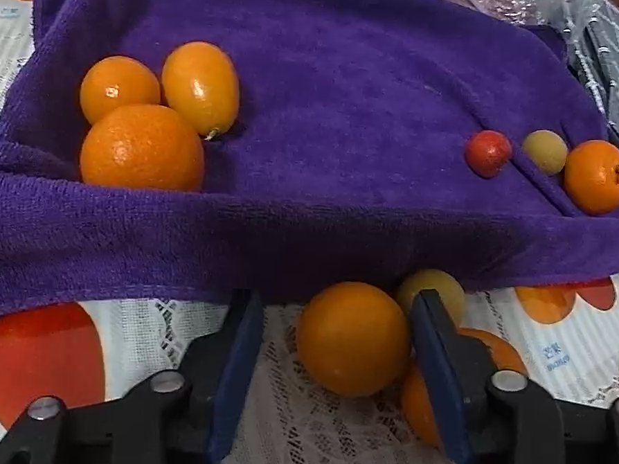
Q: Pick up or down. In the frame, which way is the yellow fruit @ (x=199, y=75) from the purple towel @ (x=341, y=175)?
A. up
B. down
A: A.
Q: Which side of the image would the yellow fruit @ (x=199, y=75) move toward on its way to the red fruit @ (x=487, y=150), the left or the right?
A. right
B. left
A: A.
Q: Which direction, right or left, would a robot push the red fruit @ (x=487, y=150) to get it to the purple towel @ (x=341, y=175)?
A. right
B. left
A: B.
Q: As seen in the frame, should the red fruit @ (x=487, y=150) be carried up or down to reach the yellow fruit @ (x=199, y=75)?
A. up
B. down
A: A.
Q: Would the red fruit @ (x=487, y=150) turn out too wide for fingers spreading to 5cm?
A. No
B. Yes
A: A.
